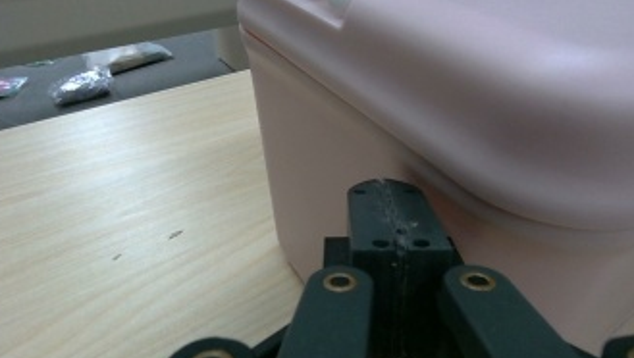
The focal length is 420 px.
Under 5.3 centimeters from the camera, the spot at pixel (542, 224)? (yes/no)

no

